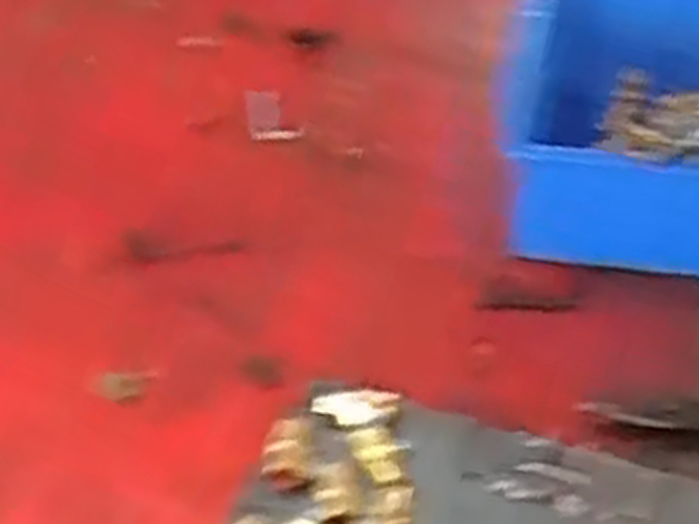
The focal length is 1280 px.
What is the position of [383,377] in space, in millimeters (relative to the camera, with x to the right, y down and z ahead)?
(18, 60, 665)

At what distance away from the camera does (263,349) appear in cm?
68.7

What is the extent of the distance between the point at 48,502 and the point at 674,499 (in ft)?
0.973

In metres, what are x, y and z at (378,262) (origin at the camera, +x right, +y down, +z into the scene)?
(0.017, 0.000, 0.730)

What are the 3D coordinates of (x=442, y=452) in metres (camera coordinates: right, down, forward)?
(0.044, 0.091, 0.610)

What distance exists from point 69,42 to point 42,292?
258 mm

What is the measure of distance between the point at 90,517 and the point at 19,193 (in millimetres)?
276

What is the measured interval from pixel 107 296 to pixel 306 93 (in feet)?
0.653

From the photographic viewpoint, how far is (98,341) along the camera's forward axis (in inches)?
28.01

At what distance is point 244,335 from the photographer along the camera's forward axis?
0.697 meters

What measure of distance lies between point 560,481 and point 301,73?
0.383 m

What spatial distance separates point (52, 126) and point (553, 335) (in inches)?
14.68

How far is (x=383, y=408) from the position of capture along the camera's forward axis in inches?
24.26

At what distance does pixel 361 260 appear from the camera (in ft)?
2.400

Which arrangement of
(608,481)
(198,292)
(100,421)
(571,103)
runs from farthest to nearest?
(571,103)
(198,292)
(100,421)
(608,481)

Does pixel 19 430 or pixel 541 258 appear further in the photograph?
pixel 541 258

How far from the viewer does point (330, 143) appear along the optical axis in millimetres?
817

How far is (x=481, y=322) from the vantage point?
0.694 meters

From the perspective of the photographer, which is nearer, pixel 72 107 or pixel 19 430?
pixel 19 430

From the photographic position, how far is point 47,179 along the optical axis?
822 mm

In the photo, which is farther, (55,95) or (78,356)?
(55,95)

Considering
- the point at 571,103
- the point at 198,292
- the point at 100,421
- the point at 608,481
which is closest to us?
the point at 608,481

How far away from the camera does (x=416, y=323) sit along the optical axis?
0.696m
